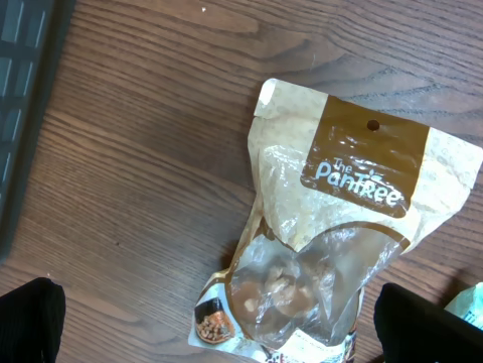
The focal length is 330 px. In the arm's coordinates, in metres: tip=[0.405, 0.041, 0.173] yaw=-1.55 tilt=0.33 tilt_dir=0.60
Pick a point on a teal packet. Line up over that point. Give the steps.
Teal packet: pixel (473, 306)
Spot straight below the gripper: (255, 188)
Gap right in the image ≈ 0.156 m
Gap up in the image ≈ -0.072 m
Image right, in the arm's axes = (cos(yaw), sin(yaw)) = (cos(-1.55), sin(-1.55)) = (0.021, -1.000)
Image up, in the arm's axes = (-sin(yaw), cos(yaw)) = (1.000, 0.021)
Move = gap right × image right + gap up × image up = 0.156 × (0.021, -1.000) + (-0.072) × (1.000, 0.021) = (-0.069, -0.158) m
New position = tip + move = (0.405, 0.041) + (-0.069, -0.158) = (0.336, -0.117) m
Length of the move = √((-0.069)² + (-0.158)²) = 0.172 m
Lined up to begin with (within 0.02 m)? 0.172 ≥ 0.02, so no
